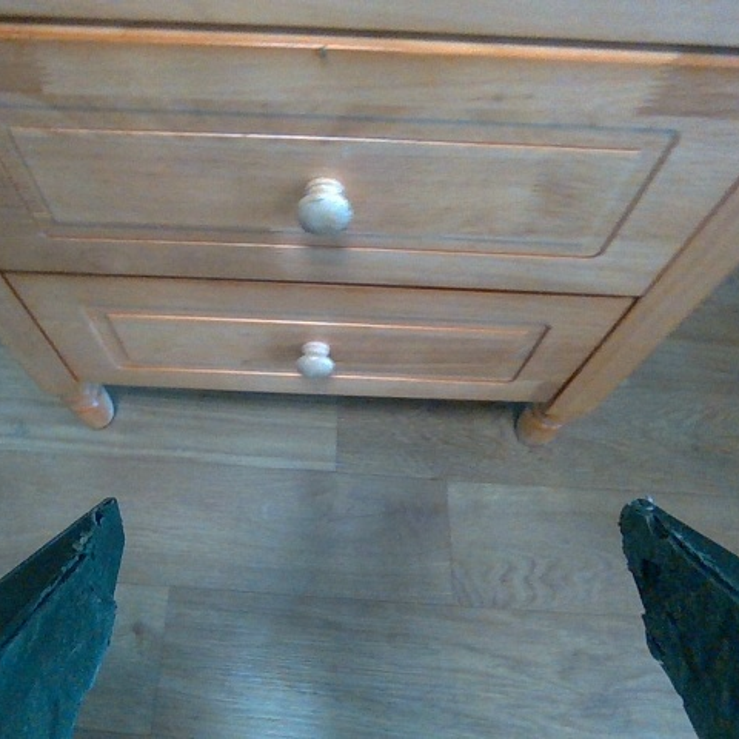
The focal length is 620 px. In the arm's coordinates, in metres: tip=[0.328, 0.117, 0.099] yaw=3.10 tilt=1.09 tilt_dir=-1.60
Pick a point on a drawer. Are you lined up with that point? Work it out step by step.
Drawer: at (174, 185)
Spot straight below the gripper: (327, 713)
Error right in the picture ≈ -0.076 m
Error up in the picture ≈ 0.195 m
Picture right, in the arm's axes = (cos(yaw), sin(yaw)) = (cos(3.10), sin(3.10)) = (-0.999, 0.042)
Picture up, in the arm's axes = (-sin(yaw), cos(yaw)) = (-0.042, -0.999)
Move = error right × picture right + error up × picture up = -0.076 × (-0.999, 0.042) + 0.195 × (-0.042, -0.999) = (0.068, -0.198) m
New position = tip + move = (0.328, 0.117) + (0.068, -0.198) = (0.396, -0.081) m
Distance to move = √(0.068² + (-0.198)²) = 0.209 m
Lined up (within 0.02 m)? 0.209 ≥ 0.02, so no
